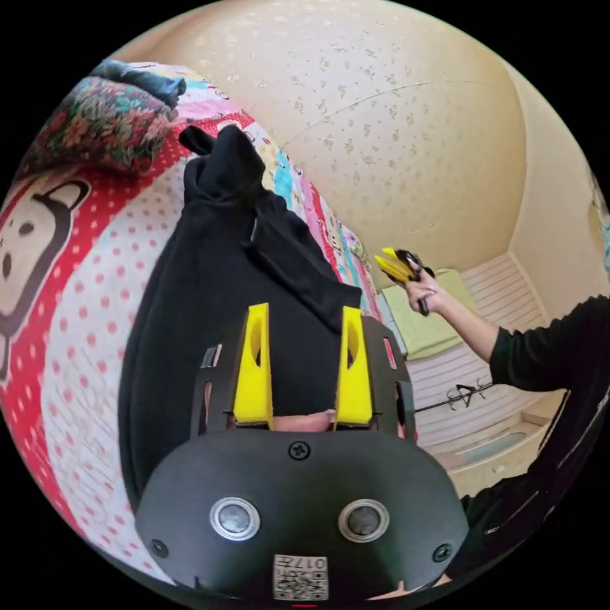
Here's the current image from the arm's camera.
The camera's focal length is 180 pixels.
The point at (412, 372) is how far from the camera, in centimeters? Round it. 213 cm.
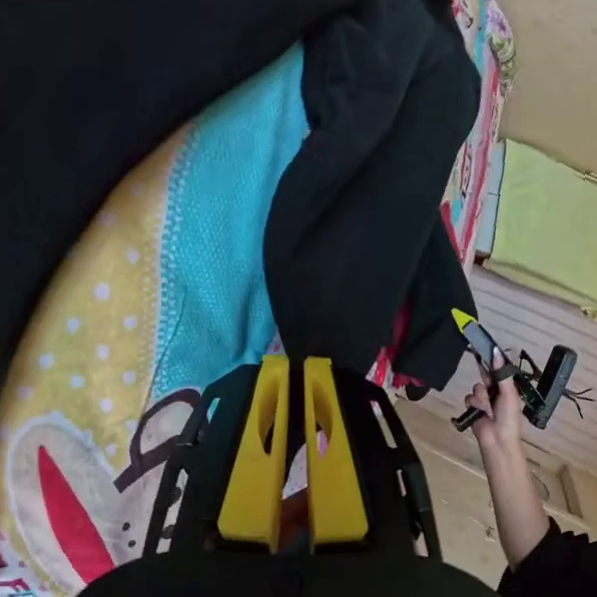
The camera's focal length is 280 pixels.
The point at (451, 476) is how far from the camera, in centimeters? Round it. 139 cm.
